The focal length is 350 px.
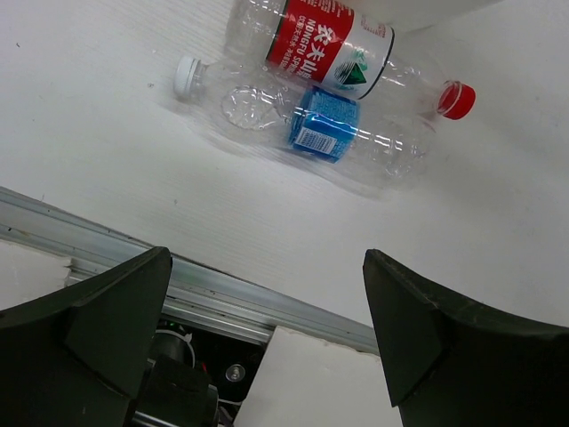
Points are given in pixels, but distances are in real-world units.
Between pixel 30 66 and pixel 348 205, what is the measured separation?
309mm

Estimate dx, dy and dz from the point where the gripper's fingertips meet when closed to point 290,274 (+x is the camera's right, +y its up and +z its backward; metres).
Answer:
(0.018, -0.043, -0.213)

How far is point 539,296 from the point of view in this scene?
0.426 meters

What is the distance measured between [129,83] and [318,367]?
34.3 cm

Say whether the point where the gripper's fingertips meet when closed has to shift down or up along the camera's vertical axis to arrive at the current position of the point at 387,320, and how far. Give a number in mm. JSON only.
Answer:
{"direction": "down", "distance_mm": 18}

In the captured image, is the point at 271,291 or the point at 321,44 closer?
the point at 321,44

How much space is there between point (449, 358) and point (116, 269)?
0.329 ft

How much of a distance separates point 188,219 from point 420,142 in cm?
24.8

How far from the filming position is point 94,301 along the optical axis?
9.2 centimetres

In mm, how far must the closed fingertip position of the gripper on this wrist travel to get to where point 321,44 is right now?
192

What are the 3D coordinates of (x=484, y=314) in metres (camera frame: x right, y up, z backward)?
(0.047, -0.022, -0.079)

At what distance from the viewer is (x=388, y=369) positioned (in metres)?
0.117

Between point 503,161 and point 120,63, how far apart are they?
0.401 meters

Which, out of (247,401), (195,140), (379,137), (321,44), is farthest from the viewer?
(247,401)

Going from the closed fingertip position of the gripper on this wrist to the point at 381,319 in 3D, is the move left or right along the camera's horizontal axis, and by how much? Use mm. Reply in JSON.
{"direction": "right", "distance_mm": 42}

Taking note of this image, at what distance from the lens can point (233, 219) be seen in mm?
340

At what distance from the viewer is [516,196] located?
39.4 centimetres

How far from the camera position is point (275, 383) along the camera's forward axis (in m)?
0.380

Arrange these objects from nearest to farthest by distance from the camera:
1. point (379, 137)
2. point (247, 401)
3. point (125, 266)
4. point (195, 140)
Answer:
point (125, 266) < point (195, 140) < point (379, 137) < point (247, 401)

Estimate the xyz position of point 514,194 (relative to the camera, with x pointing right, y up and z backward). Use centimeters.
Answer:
(26.9, 2.6, -39.3)

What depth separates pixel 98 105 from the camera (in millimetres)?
300

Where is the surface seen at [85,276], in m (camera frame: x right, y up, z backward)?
(-0.183, -0.056, -0.330)

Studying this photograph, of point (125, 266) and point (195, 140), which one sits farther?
point (195, 140)

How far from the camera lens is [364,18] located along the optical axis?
0.886 feet

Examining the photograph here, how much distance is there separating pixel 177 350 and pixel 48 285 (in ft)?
0.436

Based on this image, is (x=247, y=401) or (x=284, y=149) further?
(x=247, y=401)

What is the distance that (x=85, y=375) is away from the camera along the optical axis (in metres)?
0.088
